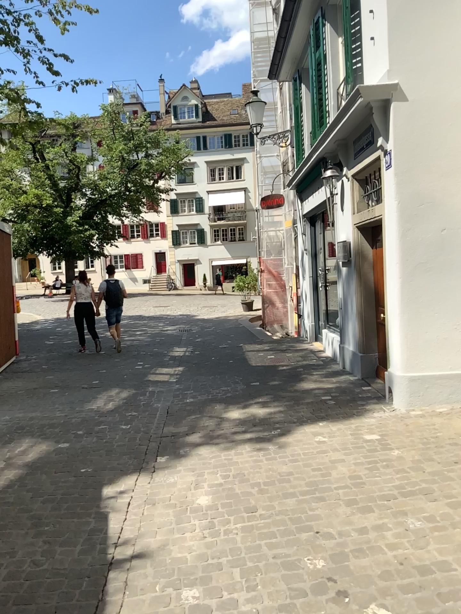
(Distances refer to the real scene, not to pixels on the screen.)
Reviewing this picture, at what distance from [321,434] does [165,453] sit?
1303mm

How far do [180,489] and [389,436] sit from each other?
1714 millimetres

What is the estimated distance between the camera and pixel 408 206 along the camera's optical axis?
15.8 feet

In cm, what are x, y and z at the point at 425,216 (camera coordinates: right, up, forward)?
(183, 84, 478)

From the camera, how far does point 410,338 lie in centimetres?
483

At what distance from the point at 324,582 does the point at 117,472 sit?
200 cm

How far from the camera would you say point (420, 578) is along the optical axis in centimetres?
223

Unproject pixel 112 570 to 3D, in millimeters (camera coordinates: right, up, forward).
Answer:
(-597, -1338, 2547)

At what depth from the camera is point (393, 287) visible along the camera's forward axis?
489 cm

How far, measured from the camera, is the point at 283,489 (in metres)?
3.24

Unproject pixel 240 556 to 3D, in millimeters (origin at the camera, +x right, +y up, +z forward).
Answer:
(43, -1261, 2537)

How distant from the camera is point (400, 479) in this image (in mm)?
3195

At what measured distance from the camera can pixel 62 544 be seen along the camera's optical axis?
2.81m

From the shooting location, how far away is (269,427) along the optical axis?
457 centimetres

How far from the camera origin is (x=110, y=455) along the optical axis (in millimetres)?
4160

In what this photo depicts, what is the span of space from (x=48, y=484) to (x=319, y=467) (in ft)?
6.31
